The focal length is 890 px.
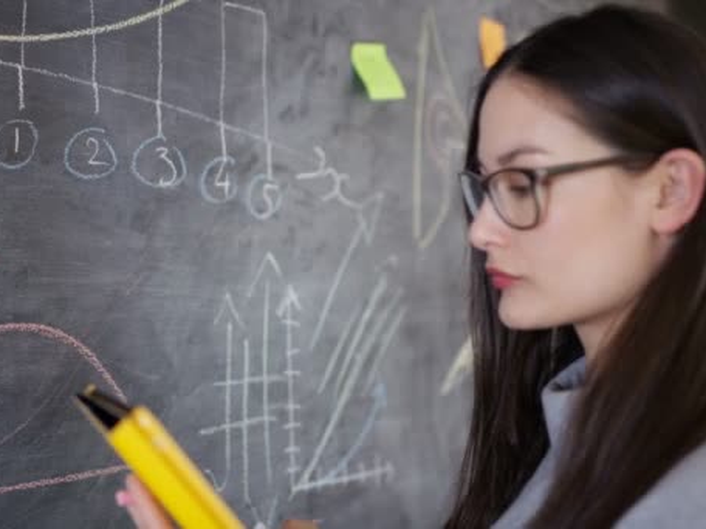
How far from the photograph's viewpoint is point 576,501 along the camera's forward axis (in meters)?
0.73

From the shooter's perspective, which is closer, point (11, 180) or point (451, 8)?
point (11, 180)

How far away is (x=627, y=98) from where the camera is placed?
74cm

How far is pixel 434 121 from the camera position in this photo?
146 cm

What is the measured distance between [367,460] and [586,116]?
0.75 meters

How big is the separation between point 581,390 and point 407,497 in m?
0.68

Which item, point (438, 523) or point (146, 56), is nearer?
point (146, 56)

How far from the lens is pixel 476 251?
997 mm

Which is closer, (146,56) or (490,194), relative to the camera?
(490,194)

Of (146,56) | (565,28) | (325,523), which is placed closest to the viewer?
(565,28)

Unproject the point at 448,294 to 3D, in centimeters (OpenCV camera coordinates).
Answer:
(16, 5, 150)

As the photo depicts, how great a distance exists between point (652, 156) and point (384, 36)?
2.25 ft

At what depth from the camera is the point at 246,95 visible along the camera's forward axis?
114cm

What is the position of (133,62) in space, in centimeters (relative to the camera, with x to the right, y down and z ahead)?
(-25, -23, 101)

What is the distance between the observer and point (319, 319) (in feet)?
4.13

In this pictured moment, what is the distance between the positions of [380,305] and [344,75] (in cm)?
35

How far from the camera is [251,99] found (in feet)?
3.76

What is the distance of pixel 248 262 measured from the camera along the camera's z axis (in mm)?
1150

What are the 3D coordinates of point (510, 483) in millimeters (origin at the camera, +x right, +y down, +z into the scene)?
(176, 245, 1001)

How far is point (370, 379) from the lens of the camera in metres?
1.35

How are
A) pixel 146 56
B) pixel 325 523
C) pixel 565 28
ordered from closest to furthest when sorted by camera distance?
pixel 565 28
pixel 146 56
pixel 325 523

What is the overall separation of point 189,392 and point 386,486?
433 millimetres

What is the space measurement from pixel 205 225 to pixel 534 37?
0.47 metres
